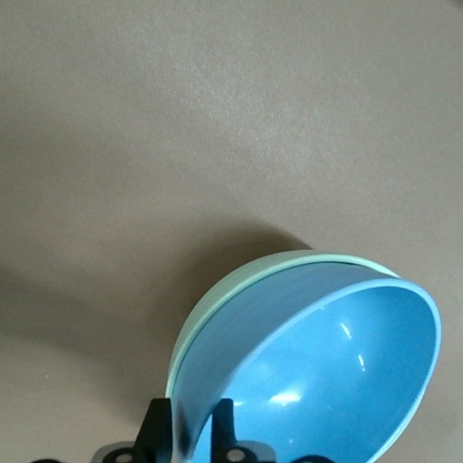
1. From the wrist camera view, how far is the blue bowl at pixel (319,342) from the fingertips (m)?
0.102 m
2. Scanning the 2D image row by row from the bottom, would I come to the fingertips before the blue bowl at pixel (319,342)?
yes
